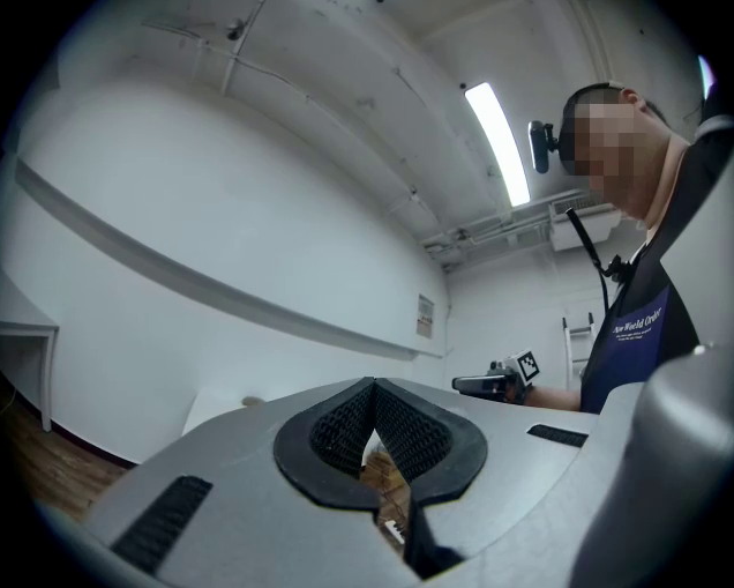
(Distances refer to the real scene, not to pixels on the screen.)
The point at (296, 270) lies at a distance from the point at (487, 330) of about 2.82 m.
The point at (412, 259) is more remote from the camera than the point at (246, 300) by 1.35 m.
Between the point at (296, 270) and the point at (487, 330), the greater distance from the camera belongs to the point at (487, 330).
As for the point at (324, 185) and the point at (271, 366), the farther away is the point at (324, 185).
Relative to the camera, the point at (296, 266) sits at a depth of 1.37 m.
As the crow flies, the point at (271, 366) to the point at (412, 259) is 2.26 m.
